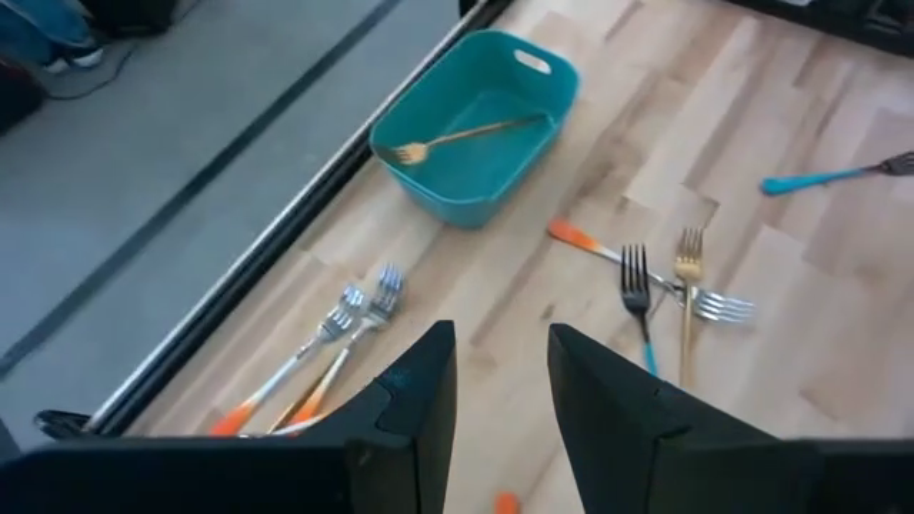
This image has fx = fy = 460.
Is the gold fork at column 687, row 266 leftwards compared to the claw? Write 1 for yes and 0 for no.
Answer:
0
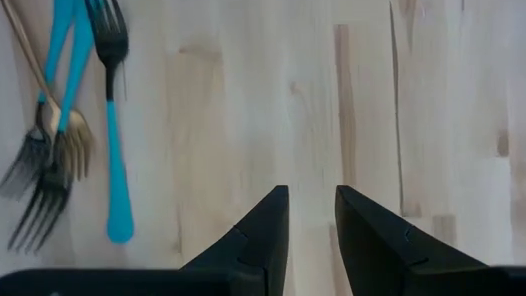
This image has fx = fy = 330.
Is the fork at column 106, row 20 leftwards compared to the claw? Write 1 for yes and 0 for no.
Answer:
1
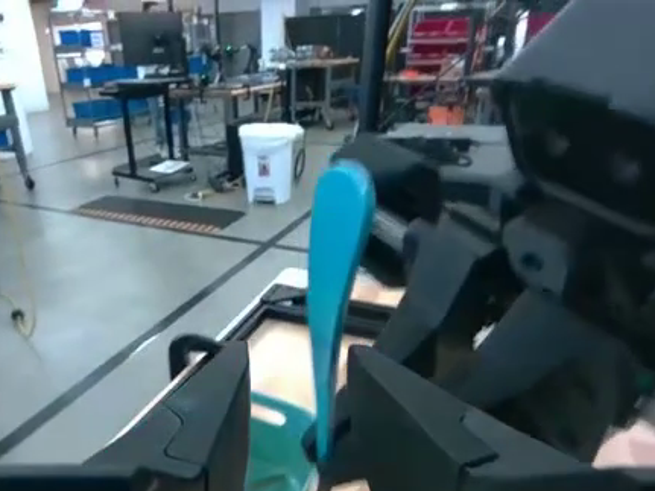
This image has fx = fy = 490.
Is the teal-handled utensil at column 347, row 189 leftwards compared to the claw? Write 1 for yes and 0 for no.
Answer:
0
